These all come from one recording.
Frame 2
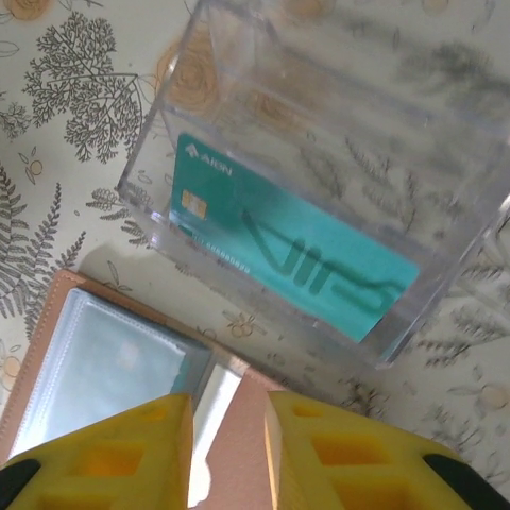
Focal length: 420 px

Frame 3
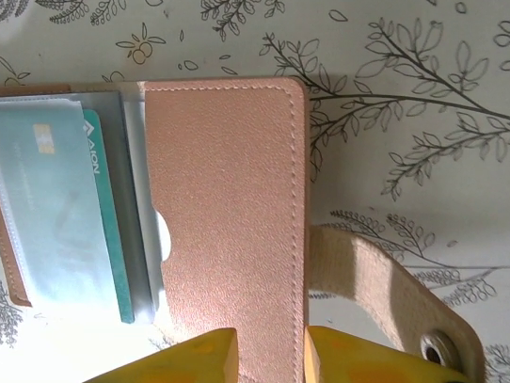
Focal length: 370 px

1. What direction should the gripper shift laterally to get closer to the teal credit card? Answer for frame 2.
right
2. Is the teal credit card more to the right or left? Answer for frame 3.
left
